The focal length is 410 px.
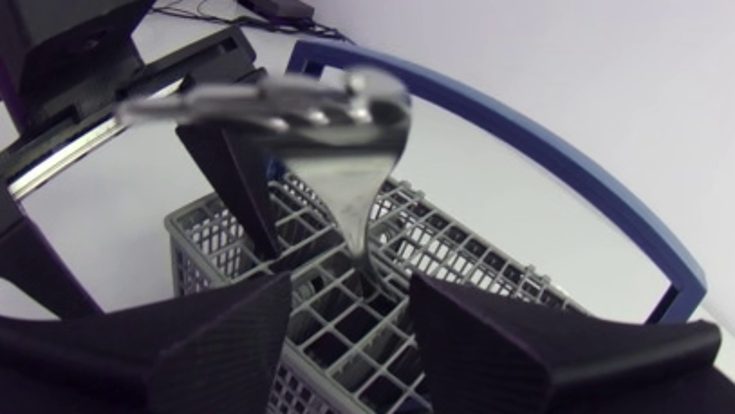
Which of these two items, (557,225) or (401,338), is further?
(557,225)

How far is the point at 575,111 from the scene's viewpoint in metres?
0.629

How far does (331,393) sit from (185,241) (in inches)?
3.86

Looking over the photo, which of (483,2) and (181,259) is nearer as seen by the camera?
(181,259)

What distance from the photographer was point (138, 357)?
0.047 m

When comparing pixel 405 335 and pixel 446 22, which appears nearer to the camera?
pixel 405 335

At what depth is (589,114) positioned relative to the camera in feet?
2.004

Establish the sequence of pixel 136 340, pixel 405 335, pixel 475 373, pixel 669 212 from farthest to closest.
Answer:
pixel 669 212 → pixel 405 335 → pixel 475 373 → pixel 136 340

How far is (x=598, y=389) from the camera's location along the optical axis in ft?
0.148

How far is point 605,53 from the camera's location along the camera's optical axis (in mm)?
558

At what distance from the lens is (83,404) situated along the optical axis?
0.136 feet

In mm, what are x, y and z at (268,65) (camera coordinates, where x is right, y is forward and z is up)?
(-183, 710, 258)

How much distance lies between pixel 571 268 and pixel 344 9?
831mm

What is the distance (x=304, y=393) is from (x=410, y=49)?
822 millimetres

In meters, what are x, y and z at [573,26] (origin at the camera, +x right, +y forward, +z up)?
(0.354, 0.586, 0.299)

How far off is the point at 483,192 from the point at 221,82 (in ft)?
1.515

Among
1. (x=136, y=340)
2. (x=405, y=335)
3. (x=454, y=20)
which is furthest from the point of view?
(x=454, y=20)

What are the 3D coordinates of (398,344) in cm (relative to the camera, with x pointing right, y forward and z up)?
(1.4, 17.4, -6.1)

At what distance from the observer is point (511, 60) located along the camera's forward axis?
27.23 inches

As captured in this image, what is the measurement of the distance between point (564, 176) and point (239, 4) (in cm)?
116.2

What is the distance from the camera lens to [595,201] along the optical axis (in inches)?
5.03

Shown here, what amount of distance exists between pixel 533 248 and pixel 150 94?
1.523ft

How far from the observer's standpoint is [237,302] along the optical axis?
84 millimetres
